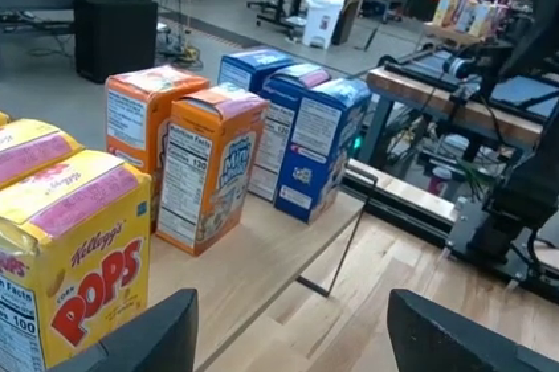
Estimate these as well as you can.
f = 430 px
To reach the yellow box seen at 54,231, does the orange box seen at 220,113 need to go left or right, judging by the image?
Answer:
left
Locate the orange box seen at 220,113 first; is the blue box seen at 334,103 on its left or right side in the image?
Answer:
right
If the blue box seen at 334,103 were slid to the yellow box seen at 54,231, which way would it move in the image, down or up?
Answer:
down
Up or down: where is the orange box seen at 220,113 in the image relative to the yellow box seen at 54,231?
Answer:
up
